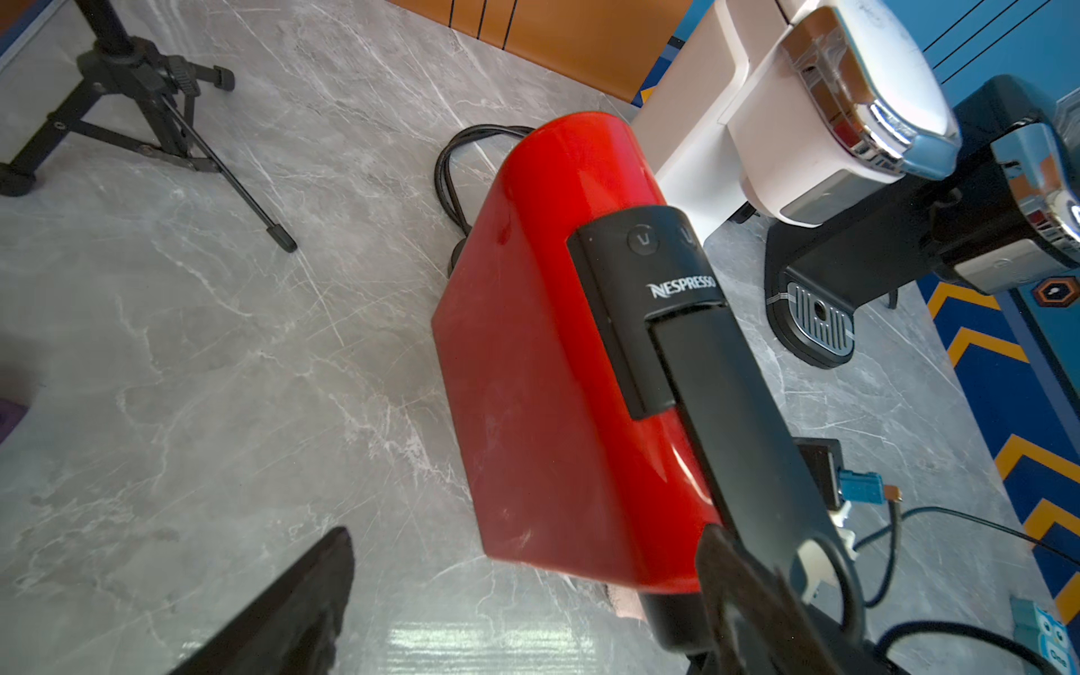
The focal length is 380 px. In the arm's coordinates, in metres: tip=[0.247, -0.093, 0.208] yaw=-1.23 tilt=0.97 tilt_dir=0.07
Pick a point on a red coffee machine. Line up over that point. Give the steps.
Red coffee machine: pixel (624, 439)
Spot straight below the gripper: (427, 533)
Error right in the image ≈ 0.040 m
Error up in the image ≈ 0.028 m
Image right, in the arm's axes = (cos(yaw), sin(yaw)) = (cos(-1.23), sin(-1.23)) = (0.334, -0.942)
Image up, in the arm's axes = (-sin(yaw), cos(yaw)) = (0.942, 0.334)
Move = error right × image right + error up × image up = 0.040 × (0.334, -0.942) + 0.028 × (0.942, 0.334) = (0.040, -0.028) m
Goal = tip + move = (0.247, -0.093) + (0.040, -0.028) = (0.287, -0.121) m
Distance to move = √(0.040² + (-0.028)²) = 0.049 m
Lined up to begin with (within 0.02 m)? 0.049 ≥ 0.02, so no
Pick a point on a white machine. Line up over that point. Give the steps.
White machine: pixel (796, 108)
Spot straight below the gripper: (427, 533)
Error right in the image ≈ 0.179 m
Error up in the image ≈ 0.227 m
Image right, in the arm's axes = (cos(yaw), sin(yaw)) = (cos(-1.23), sin(-1.23)) = (0.334, -0.942)
Image up, in the arm's axes = (-sin(yaw), cos(yaw)) = (0.942, 0.334)
Move = error right × image right + error up × image up = 0.179 × (0.334, -0.942) + 0.227 × (0.942, 0.334) = (0.274, -0.093) m
Goal = tip + move = (0.247, -0.093) + (0.274, -0.093) = (0.521, -0.186) m
Distance to move = √(0.274² + (-0.093)²) = 0.289 m
Lined up to begin with (within 0.02 m)? 0.289 ≥ 0.02, so no
